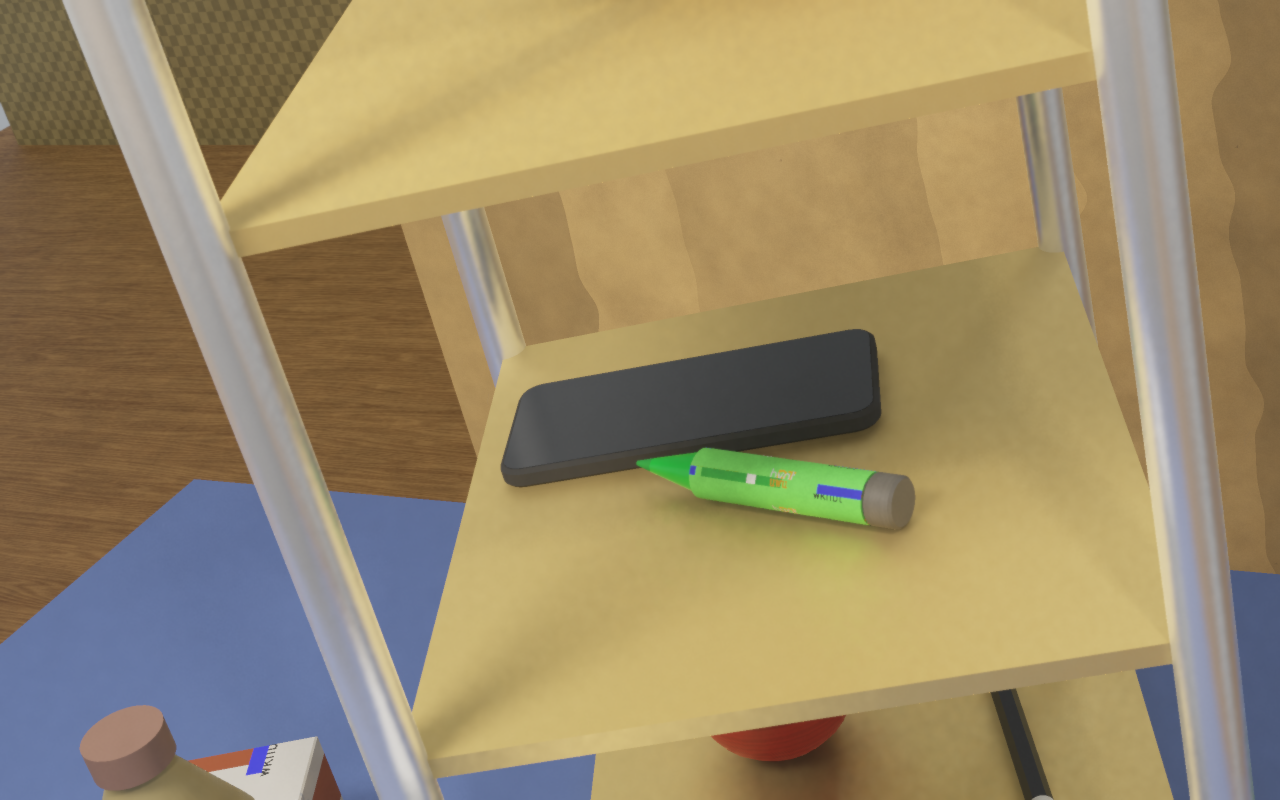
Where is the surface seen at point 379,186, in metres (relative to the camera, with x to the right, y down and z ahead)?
(-0.069, -0.056, 0.484)

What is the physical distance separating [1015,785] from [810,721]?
88 millimetres

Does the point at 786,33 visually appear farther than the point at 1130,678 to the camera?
No

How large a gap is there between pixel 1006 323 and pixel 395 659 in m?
0.399

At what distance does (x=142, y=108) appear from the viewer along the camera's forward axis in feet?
1.499

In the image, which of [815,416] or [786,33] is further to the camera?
[815,416]

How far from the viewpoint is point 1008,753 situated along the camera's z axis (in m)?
0.773

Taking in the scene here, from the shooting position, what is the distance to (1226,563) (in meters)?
0.509

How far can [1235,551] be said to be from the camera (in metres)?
1.192

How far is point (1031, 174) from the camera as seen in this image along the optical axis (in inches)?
29.60

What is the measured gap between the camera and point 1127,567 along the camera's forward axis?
1.851 ft

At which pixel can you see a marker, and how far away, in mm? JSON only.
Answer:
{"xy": [791, 486], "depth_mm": 624}

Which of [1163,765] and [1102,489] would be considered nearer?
[1102,489]

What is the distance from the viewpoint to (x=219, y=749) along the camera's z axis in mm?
927

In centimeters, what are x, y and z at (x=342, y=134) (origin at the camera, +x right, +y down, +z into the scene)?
(-8.6, -7.7, 53.2)

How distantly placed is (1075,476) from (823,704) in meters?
0.132

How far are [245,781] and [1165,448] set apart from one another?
452 mm

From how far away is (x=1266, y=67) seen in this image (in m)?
1.017
